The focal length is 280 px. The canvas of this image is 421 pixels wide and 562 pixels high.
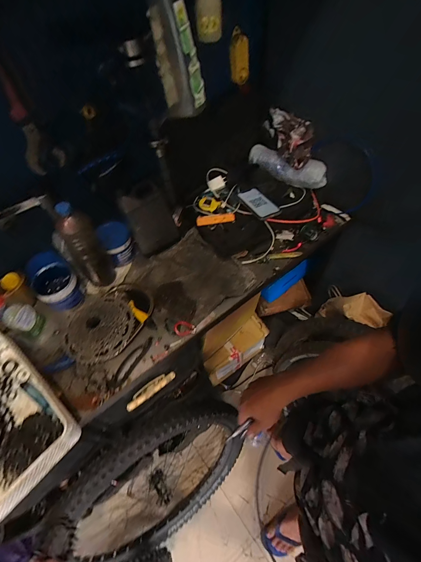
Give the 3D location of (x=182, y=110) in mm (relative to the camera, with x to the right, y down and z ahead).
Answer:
(-47, -287, 464)

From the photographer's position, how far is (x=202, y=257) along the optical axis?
828 millimetres

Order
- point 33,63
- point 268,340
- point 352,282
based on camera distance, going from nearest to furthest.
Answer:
point 33,63, point 352,282, point 268,340

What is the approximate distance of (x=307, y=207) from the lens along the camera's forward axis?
816 mm

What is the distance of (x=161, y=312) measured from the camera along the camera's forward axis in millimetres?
730

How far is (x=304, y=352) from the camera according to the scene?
105.0cm

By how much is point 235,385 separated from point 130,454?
788mm

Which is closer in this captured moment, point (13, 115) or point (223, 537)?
point (13, 115)

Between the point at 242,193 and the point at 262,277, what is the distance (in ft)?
0.978

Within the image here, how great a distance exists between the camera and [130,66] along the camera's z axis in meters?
0.565

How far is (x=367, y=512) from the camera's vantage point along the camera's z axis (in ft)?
0.973

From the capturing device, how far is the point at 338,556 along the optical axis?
33.8 centimetres

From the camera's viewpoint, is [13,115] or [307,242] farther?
[307,242]

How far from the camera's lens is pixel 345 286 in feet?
3.500

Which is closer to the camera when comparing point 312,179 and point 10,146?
point 10,146

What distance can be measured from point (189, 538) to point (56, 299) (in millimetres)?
1091

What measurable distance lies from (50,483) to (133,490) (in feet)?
1.014

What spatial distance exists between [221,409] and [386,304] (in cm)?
70.4

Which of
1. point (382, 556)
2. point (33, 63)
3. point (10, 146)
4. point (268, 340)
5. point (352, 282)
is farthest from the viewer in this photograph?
point (268, 340)

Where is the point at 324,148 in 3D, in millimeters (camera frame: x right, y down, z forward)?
(324, -376, 783)

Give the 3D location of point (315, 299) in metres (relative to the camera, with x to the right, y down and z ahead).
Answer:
(0.458, 0.081, 1.207)

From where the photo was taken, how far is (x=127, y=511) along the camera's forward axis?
111.7cm

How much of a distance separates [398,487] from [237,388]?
47.32 inches
